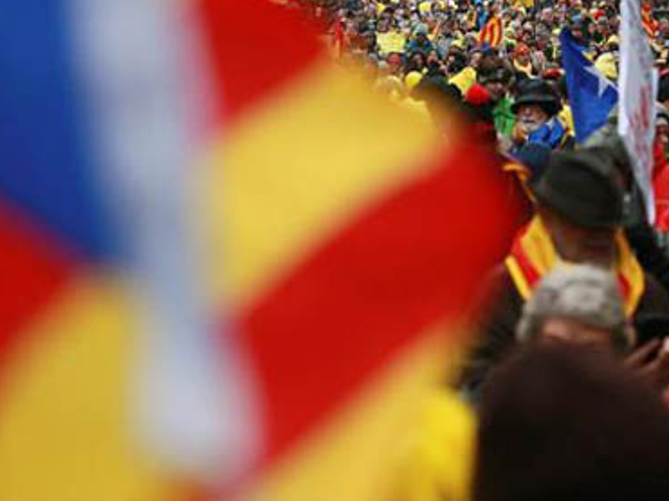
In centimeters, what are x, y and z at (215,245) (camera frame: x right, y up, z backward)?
(-9, 0, -217)

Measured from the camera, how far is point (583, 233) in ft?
25.7

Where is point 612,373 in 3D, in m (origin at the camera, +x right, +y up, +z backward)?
(0.32, -0.14, -3.23)

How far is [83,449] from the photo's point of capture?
216 centimetres

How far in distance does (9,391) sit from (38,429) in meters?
0.04

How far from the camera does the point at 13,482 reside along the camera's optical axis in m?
2.20

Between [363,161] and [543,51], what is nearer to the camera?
[363,161]

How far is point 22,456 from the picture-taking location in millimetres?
2198

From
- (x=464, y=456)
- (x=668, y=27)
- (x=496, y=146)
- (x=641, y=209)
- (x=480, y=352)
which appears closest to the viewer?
(x=464, y=456)

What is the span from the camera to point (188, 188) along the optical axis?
2151mm

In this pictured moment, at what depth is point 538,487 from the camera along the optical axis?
311 cm

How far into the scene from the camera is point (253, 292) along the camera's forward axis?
2202 mm

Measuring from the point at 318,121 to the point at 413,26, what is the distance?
225 feet

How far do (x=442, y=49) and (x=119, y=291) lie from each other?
4627 centimetres

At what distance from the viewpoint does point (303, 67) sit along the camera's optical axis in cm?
228

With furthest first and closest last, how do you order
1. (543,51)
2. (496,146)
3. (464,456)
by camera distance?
(543,51)
(496,146)
(464,456)

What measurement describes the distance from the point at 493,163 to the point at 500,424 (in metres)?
7.64

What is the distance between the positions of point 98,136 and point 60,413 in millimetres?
227

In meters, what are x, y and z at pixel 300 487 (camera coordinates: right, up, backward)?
(-0.03, -0.19, -2.20)

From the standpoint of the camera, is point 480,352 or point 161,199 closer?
point 161,199

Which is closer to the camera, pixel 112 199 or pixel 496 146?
pixel 112 199

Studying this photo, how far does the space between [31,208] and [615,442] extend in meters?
1.16

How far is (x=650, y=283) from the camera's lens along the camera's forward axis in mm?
8017
